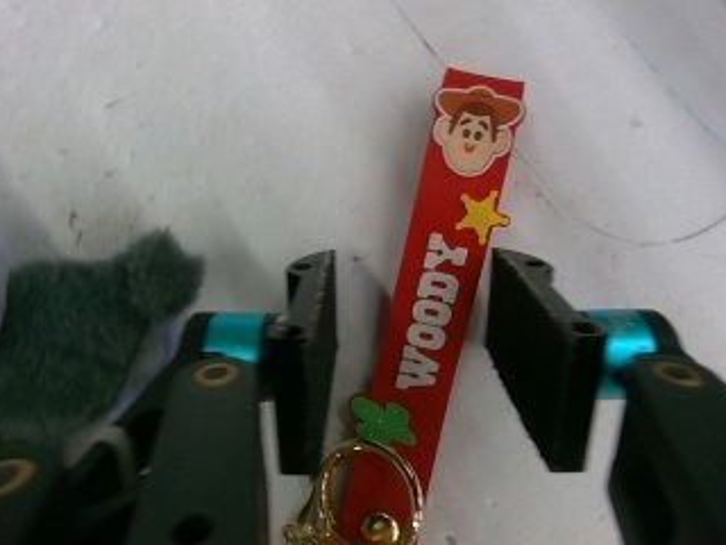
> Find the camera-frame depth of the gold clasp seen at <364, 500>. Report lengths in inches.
4.0 in.
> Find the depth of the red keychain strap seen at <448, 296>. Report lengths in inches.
4.0 in.
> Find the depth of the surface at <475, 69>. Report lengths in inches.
4.3 in.
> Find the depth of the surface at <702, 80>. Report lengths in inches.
4.3 in.
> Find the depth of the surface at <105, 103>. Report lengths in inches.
4.3 in.
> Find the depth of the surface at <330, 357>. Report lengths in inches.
3.6 in.
